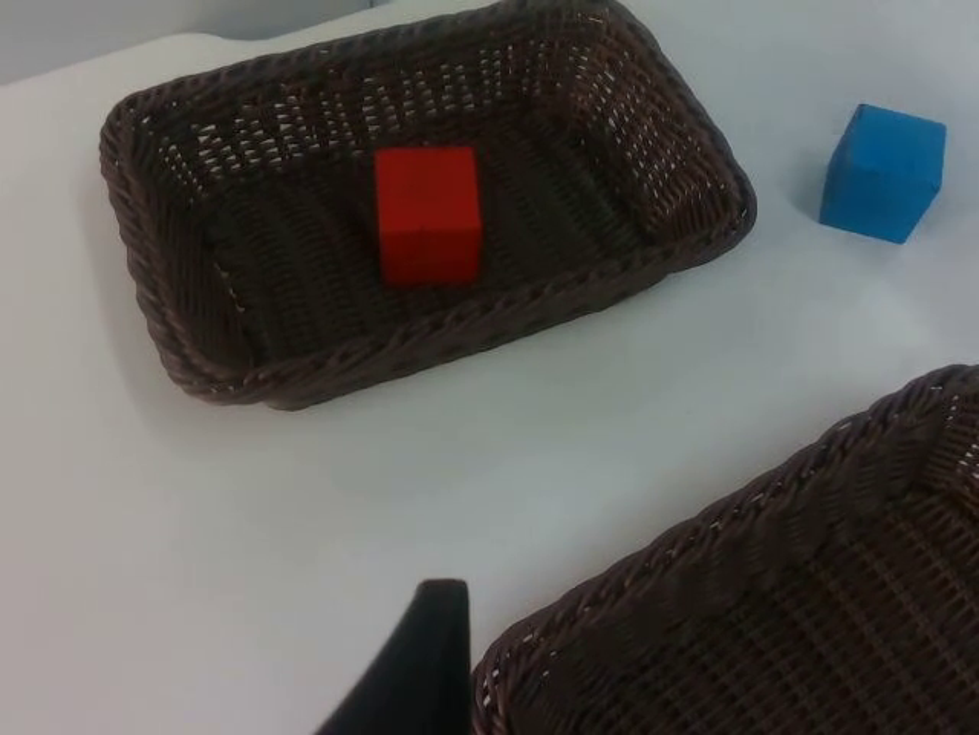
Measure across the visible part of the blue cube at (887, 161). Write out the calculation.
Real size ≈ 6.9 cm
Opposite edges: (868, 237), (900, 112)
Apparent size = √((900 - 868)² + (237 - 112)²) = 129 px
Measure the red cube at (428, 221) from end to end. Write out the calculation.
Real size ≈ 6.8 cm
Opposite edges: (426, 148), (431, 284)
Apparent size = √((431 - 426)² + (284 - 148)²) = 136 px
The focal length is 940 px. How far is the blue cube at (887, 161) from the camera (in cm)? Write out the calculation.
Depth = focal length · real size / apparent size = 940 · 6.9 / 129 = 50.3 cm
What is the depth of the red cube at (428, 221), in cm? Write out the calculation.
Depth = focal length · real size / apparent size = 940 · 6.8 / 136 = 47.0 cm
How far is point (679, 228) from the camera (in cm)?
49.9
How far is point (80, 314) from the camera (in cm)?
49.2
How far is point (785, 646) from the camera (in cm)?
41.3
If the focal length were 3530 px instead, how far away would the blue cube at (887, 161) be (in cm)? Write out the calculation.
Depth = focal length · real size / apparent size = 3530 · 6.9 / 129 = 188.8 cm
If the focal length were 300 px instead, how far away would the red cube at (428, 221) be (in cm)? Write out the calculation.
Depth = focal length · real size / apparent size = 300 · 6.8 / 136 = 15.0 cm
